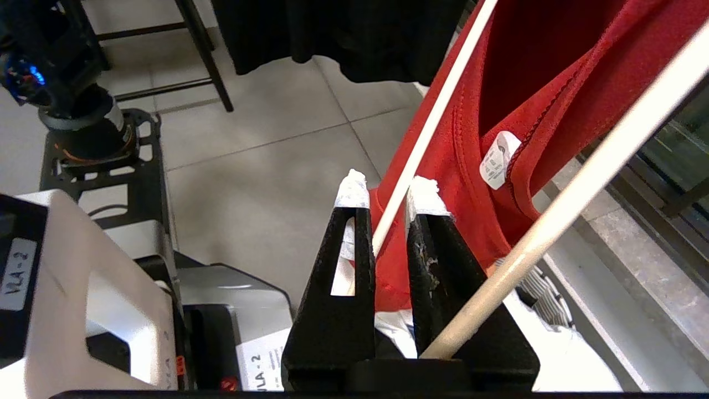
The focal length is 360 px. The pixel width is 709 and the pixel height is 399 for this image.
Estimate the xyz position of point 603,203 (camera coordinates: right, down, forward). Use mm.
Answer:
(510, 10, 733)

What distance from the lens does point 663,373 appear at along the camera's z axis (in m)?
0.681

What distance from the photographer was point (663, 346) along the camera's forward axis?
25.54 inches

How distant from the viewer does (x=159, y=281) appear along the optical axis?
42.7 centimetres

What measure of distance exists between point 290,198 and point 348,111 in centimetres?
42.2

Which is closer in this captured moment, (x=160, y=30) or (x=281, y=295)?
(x=281, y=295)

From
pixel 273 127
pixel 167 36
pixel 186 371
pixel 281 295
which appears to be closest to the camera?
pixel 186 371

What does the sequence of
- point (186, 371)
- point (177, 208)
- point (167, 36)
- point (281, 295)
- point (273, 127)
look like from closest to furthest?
point (186, 371) < point (281, 295) < point (177, 208) < point (273, 127) < point (167, 36)

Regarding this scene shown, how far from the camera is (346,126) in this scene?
4.104 ft

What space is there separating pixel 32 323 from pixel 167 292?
0.257m

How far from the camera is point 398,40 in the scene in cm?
54.8

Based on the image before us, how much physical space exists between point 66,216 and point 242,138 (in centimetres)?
97.4

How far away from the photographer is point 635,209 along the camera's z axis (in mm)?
703

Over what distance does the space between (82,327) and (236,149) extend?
0.972m

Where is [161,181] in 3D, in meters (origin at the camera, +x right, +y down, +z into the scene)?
(-0.284, -0.025, 0.518)

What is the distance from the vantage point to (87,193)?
19.73 inches

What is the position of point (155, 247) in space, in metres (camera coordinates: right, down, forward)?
(-0.254, 0.062, 0.449)

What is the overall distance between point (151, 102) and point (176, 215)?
0.483m

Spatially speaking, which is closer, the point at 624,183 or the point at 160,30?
the point at 624,183

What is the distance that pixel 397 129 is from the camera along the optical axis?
1266mm

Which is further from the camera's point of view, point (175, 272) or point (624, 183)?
point (624, 183)

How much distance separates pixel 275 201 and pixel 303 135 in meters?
0.277

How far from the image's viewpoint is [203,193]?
41.09 inches
